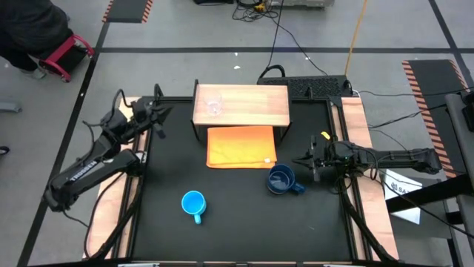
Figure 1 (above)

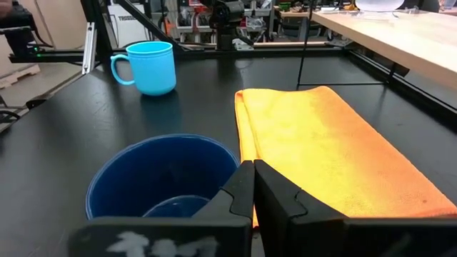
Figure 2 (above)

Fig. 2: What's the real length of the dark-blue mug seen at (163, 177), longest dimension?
0.111 m
